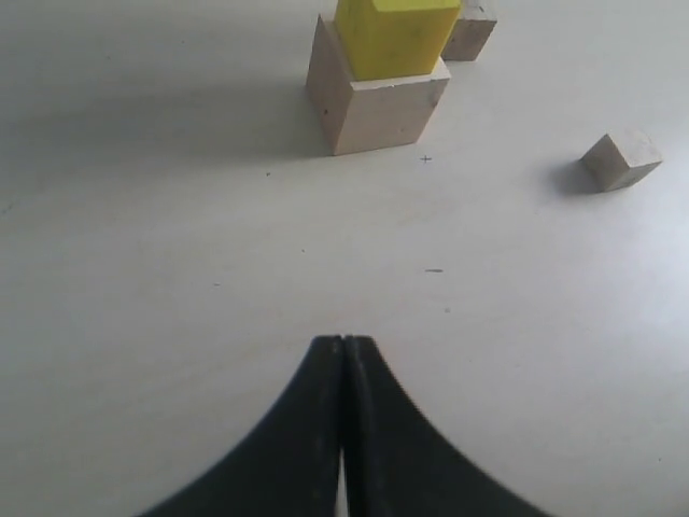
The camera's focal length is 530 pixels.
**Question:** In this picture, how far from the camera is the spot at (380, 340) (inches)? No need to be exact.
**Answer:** 15 inches

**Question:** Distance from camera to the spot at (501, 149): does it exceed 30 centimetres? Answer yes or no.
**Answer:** Yes

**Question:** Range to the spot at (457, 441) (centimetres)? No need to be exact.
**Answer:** 35 centimetres

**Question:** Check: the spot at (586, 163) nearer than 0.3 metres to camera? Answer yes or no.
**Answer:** No

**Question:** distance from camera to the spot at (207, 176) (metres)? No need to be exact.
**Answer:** 0.41 metres

